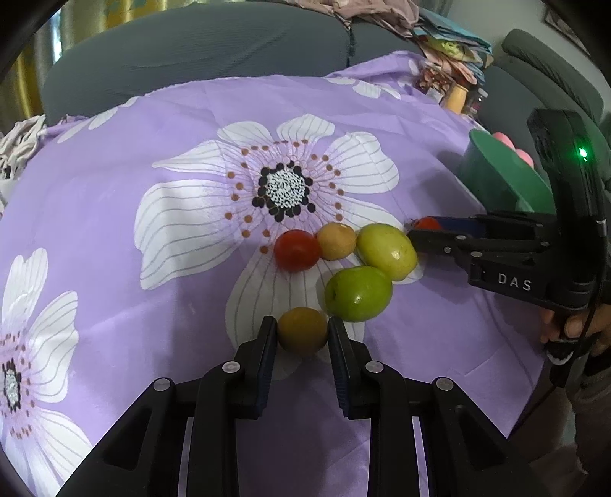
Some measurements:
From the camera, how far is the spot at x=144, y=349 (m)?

0.093 m

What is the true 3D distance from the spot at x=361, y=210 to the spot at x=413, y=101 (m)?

0.419 m

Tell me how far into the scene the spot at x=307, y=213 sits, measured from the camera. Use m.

0.173 m

